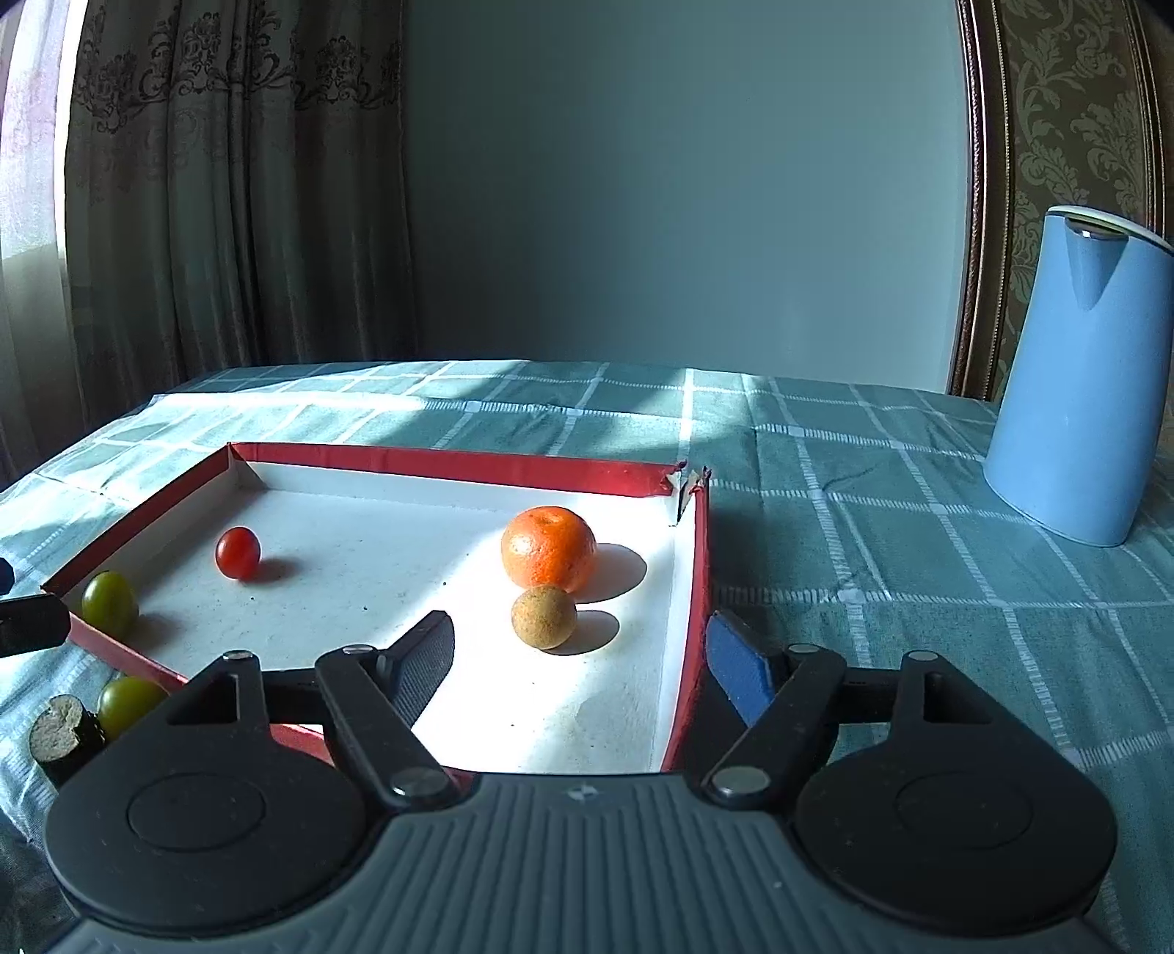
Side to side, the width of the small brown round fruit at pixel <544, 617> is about 2.6cm.
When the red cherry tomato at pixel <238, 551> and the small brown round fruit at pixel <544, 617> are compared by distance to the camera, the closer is the small brown round fruit.
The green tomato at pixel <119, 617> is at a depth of 19.4cm.
